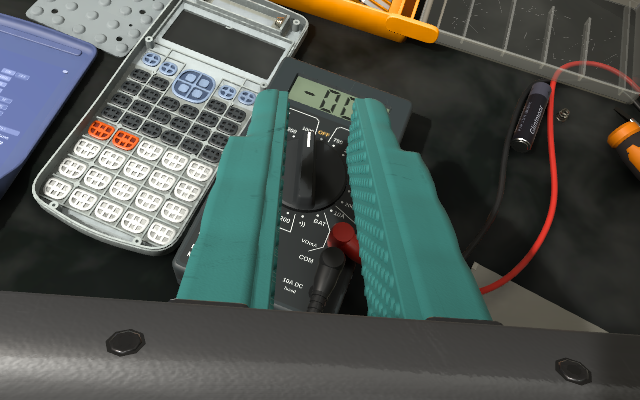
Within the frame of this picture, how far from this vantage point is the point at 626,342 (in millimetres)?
82

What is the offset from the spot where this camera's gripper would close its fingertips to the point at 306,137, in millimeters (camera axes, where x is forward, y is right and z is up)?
(37, -5, 0)

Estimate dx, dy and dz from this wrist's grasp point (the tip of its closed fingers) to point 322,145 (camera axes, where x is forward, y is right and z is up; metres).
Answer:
(0.045, 0.002, -0.003)

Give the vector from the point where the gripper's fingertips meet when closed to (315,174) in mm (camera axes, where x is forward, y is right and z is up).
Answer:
(37, -1, -16)

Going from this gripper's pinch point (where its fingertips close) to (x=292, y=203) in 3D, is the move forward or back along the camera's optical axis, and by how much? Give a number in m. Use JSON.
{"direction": "forward", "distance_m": 0.030}

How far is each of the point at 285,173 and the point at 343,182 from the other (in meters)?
0.025

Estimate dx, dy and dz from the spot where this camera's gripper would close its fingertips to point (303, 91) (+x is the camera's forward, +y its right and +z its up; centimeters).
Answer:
(6.3, -0.7, 2.4)

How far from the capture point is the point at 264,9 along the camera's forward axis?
313 mm

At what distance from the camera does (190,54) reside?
29.7 centimetres

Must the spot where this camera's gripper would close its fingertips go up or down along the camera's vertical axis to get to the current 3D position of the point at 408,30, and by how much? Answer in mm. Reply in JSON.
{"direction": "up", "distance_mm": 65}

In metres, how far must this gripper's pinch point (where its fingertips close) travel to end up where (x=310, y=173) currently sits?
0.033

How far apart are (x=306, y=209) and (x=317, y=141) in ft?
0.113

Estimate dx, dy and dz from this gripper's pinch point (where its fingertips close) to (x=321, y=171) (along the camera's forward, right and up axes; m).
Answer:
(0.038, 0.001, -0.015)

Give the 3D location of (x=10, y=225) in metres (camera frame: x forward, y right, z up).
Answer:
(0.245, -0.134, -0.011)

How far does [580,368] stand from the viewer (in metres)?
0.076

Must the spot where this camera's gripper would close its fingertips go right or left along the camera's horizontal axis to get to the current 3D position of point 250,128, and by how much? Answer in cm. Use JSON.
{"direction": "left", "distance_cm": 2.0}

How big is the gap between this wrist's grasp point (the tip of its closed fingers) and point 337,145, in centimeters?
4.9

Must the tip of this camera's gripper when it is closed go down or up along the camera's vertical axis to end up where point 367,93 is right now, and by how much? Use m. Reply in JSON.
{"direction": "up", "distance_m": 0.024}

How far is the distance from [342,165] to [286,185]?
2.7cm

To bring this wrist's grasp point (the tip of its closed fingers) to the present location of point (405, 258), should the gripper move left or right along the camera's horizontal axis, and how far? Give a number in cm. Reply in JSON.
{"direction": "right", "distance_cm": 1.8}
